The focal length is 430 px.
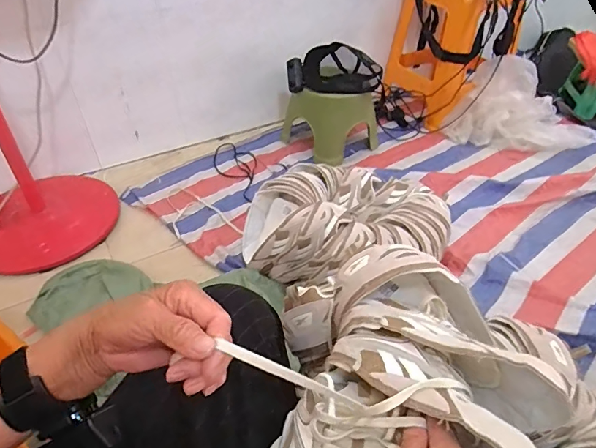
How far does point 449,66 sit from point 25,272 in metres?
1.481

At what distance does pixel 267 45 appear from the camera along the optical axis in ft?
5.294

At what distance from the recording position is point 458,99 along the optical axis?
154.8 centimetres

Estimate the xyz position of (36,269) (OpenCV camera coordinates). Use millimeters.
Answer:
(-709, 124, 1145)

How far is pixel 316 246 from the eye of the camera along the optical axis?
93.2cm

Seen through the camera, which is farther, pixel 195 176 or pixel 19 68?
pixel 195 176

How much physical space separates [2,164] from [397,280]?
56.98 inches

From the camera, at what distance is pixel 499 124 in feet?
5.103

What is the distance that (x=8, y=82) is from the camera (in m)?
1.206

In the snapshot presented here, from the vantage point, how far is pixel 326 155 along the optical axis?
4.825 feet

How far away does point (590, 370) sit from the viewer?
35.08 inches

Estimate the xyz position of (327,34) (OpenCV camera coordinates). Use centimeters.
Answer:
(11.2, -73.1, 165.1)

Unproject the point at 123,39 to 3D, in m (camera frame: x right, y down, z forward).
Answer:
(-0.565, -0.595, 1.380)

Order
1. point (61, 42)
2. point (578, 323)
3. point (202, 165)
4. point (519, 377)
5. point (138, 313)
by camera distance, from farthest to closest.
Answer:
1. point (202, 165)
2. point (61, 42)
3. point (578, 323)
4. point (519, 377)
5. point (138, 313)

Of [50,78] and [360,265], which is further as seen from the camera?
[50,78]

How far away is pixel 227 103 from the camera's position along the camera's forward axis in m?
1.642

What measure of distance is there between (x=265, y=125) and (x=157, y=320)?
1.462 metres

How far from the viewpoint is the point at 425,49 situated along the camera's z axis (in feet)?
6.138

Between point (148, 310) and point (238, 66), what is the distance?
4.826 feet

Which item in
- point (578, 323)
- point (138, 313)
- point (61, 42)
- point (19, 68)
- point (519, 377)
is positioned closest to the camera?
point (138, 313)

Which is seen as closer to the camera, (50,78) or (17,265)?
(17,265)

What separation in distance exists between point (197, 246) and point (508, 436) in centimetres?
96.1

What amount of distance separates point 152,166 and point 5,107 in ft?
1.570
